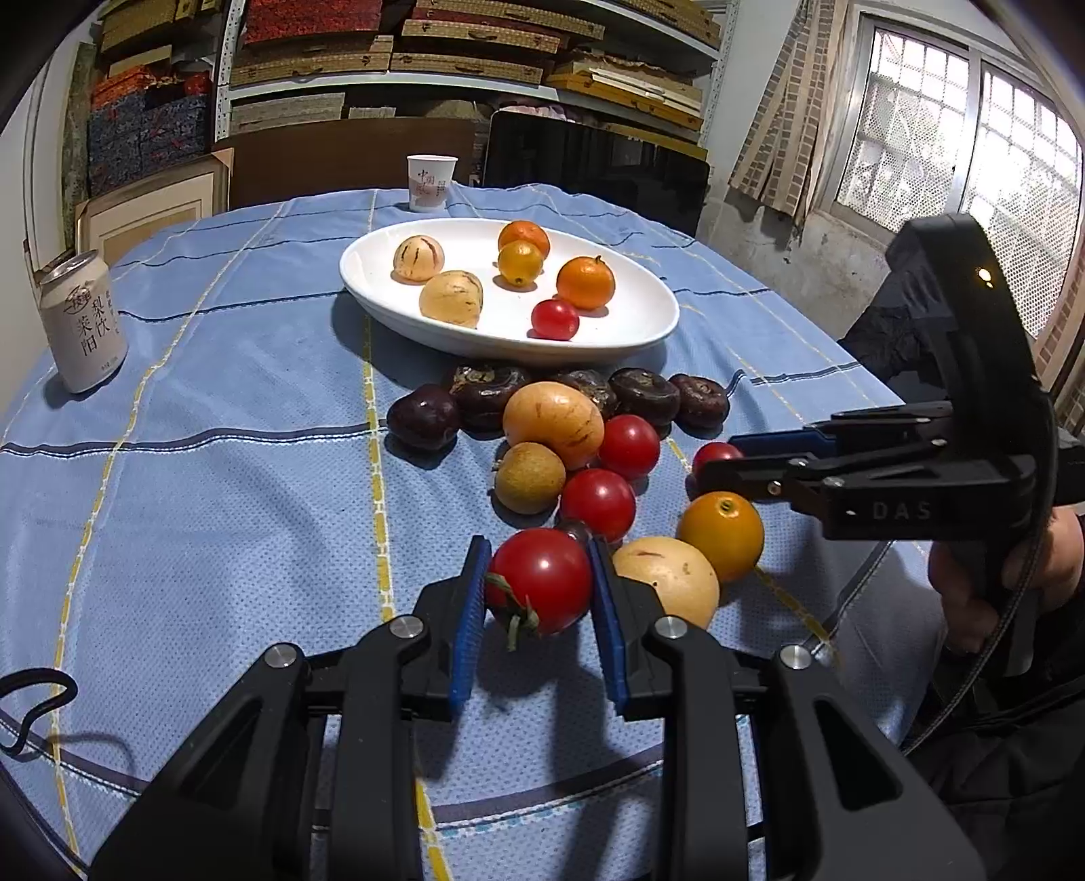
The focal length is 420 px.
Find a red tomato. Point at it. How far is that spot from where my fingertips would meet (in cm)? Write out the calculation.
Where the fingertips would meet: at (535, 555), depth ≈ 13.1 cm
Red tomato: at (597, 497), depth ≈ 15.4 cm
Forward = object depth - fingertip depth = 15.4 - 13.1 = 2.3 cm
Right of the fingertips ≈ 2.3 cm
Down from the fingertips ≈ -1.6 cm
Straight-line distance = sqrt(forward^2 + right^2 + down^2) = sqrt(2.3^2 + 2.3^2 + (-1.6)^2) = 3.6 cm
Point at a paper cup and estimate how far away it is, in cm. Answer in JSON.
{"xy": [427, 173], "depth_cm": 47.3}
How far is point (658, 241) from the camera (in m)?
0.57
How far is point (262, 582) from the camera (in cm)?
12.3
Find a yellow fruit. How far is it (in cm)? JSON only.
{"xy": [679, 573], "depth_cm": 12.6}
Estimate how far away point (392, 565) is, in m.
0.14
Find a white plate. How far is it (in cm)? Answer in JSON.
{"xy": [642, 313], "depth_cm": 31.5}
